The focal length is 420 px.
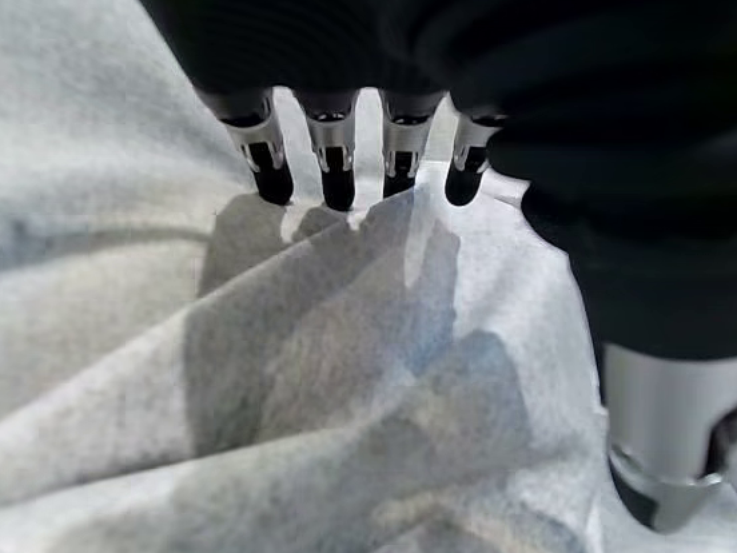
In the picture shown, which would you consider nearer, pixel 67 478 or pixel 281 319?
pixel 67 478

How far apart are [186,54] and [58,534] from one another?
0.096 m

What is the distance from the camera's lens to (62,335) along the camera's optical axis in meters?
0.104

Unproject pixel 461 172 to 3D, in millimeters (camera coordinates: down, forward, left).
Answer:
(-37, 149, -33)

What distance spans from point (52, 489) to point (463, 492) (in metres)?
0.096

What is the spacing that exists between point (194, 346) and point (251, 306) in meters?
0.021

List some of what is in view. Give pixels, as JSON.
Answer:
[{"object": "cloth", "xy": [294, 426]}]

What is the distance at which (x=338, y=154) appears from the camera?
0.143 metres

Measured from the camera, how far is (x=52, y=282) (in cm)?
11.0

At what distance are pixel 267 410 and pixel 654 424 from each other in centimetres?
9.4

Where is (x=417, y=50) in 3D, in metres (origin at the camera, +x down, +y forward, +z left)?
(-0.035, 0.068, -0.008)

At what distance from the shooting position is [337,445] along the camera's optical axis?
0.355 ft

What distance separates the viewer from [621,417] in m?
0.079

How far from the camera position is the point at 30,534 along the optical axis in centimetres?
8.4

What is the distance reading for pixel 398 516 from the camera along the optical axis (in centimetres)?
10.3

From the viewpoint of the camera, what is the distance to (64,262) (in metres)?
0.114
